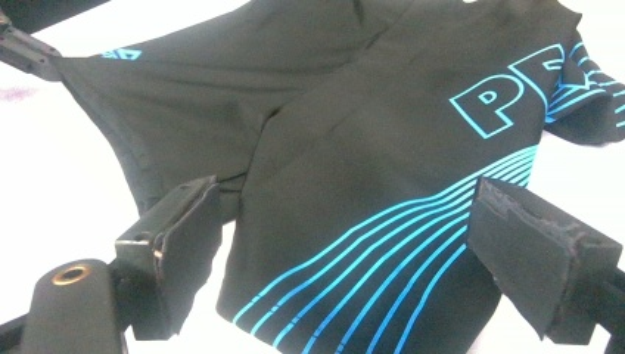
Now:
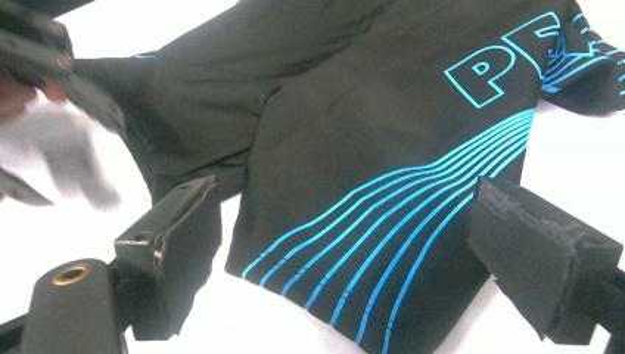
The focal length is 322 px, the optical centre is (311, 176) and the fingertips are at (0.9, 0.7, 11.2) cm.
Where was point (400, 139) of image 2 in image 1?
[403, 169]
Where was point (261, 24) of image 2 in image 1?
[260, 33]
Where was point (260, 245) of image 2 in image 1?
[253, 287]
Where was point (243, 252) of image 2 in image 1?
[236, 294]
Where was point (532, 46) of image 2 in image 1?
[541, 78]
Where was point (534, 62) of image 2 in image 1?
[542, 94]
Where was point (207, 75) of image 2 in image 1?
[201, 86]
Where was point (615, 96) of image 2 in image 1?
[612, 128]
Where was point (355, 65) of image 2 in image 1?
[358, 86]
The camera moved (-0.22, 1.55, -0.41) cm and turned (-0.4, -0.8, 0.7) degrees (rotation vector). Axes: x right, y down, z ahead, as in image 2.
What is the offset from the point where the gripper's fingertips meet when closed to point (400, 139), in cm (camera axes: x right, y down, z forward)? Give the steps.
In image 1: (403, 169)
Lens distortion: small
Without the rotation = (403, 169) rotated by (0.4, 0.8, -0.7) degrees = (408, 166)
Disparity in y = 166 − 139 = 27 px
Pixels from centre = 166 − 176 = -10 px
Depth = (focal length × move down − pixels from centre × move ahead) / disparity = (322 × 1.55 − (-10) × (-0.41)) / 27 = (499.1 − 4.1) / 27 = 495 / 27 = 18.3 cm
Right of the camera = (x − centre x) × depth / focal length = (400 − 311) × 18.3 / 322 = 5.1 cm
Down from the camera = (y − centre y) × depth / focal length = (139 − 176) × 18.3 / 322 = -2.1 cm
Offset = (right, down, depth) − fingertips = (5.1, -2.1, 18.3) − (0.9, 0.7, 11.2) = (4.2, -2.8, 7.1) cm
Is that point where the fingertips would close? no
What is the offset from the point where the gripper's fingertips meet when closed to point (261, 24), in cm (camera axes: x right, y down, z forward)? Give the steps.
In image 1: (260, 33)
Lens distortion: small
Without the rotation = (260, 33) rotated by (0.4, 0.8, -0.7) degrees = (263, 31)
Disparity in y = 31 − 24 = 7 px, too small to triangulate
Depth ≈ 27.7 cm
Right of the camera ≈ -4.4 cm
Down from the camera ≈ -13.2 cm
Offset = (right, down, depth) − fingertips = (-4.4, -13.2, 27.7) − (0.9, 0.7, 11.2) = (-5.3, -13.9, 16.5) cm
Is that point where the fingertips would close? no
